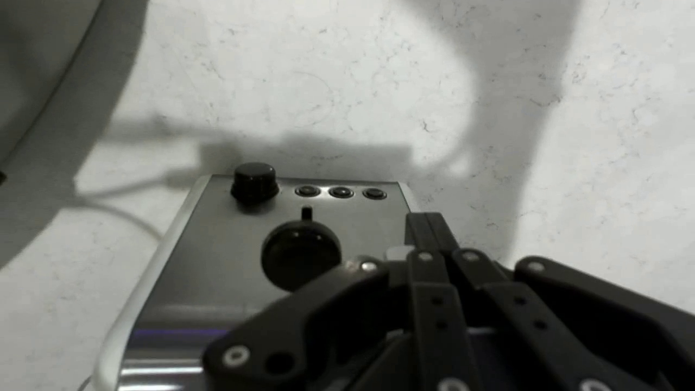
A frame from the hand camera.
Question: Compute the depth of the toaster at (225, 271) in camera coordinates.
Answer: 18.7 cm

Question: Compute the depth of the surface at (678, 226) in camera coordinates.
Answer: 36.0 cm

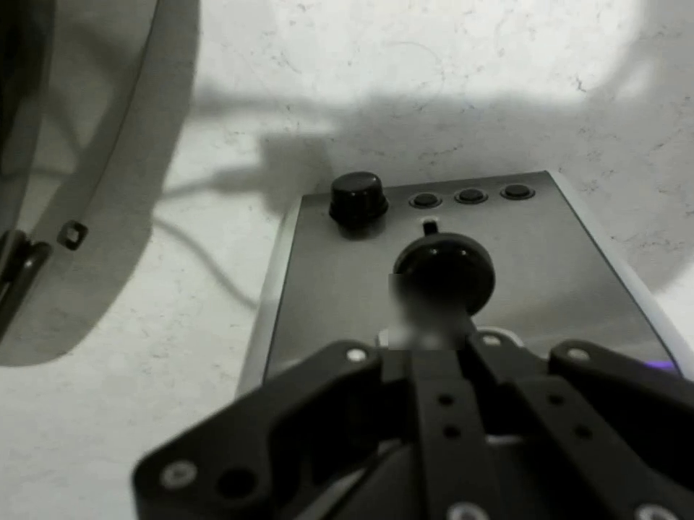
Question: Compute the depth of the surface at (328, 178) in camera coordinates.
Answer: 31.0 cm

Question: Compute the depth of the round black press handle at (449, 261) in camera coordinates.
Answer: 16.8 cm

